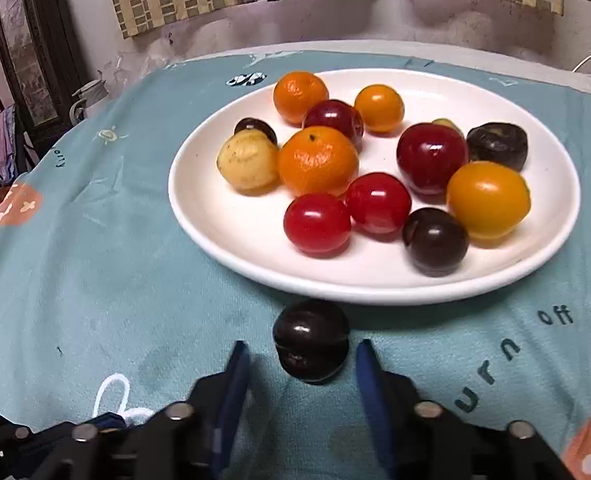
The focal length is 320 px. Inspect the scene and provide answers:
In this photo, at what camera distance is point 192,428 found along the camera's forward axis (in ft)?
0.234

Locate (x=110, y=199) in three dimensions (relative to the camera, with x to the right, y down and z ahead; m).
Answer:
(-0.158, -0.037, 0.243)

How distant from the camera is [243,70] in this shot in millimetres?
418

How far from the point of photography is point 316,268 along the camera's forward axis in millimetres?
150

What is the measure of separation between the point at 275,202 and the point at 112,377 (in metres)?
0.134

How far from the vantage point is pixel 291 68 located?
38.9cm

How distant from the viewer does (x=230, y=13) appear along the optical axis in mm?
901

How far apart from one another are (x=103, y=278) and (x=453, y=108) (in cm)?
29.2

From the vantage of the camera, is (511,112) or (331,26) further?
(331,26)

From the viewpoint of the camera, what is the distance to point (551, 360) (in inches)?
3.85

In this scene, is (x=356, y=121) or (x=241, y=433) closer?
(x=241, y=433)

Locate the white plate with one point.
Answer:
[223, 229]

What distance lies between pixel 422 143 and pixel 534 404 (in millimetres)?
135

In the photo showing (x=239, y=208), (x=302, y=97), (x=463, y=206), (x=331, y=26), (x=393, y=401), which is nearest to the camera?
(x=393, y=401)

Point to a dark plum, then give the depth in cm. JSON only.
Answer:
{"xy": [311, 340], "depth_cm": 10.6}

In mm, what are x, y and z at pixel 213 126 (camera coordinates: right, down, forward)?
(-63, -88, 235)

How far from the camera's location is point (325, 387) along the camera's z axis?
4.60 inches

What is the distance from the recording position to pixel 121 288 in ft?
0.564

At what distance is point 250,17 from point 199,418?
3.809ft
